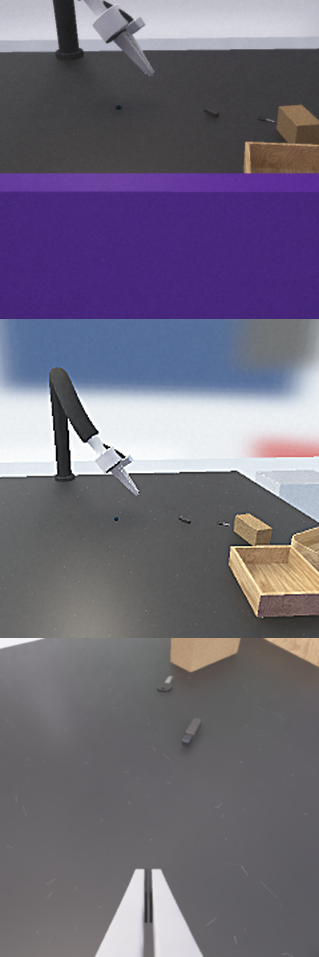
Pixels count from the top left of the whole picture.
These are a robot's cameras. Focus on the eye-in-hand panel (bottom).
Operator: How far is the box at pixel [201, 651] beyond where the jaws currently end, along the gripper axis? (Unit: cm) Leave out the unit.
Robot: 24.5
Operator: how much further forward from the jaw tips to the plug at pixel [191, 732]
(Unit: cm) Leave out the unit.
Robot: 14.4
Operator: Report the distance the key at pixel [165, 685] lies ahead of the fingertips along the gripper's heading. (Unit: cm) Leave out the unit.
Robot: 23.0
